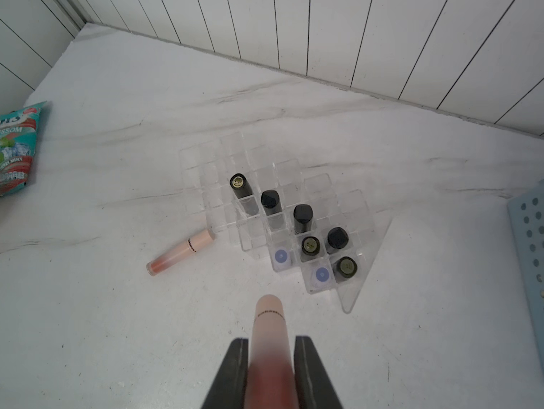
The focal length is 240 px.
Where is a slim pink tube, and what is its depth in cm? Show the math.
Location: (181, 251)
Endpoints: (148, 271), (212, 232)
Apparent size = √((212 - 148)² + (271 - 232)²) = 75 px
Physical size ≈ 9.6 cm
Distance from the camera = focal length × physical size / apparent size = 240 × 9.6 / 75 = 30.7 cm
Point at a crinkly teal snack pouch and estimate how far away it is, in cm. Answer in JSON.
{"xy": [5, 146], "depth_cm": 40.1}
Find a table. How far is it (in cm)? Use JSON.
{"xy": [84, 333], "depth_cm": 31.8}
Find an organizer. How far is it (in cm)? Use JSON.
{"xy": [353, 291], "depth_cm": 29.2}
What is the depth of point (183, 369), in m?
0.290
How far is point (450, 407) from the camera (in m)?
0.248
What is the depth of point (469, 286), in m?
0.278
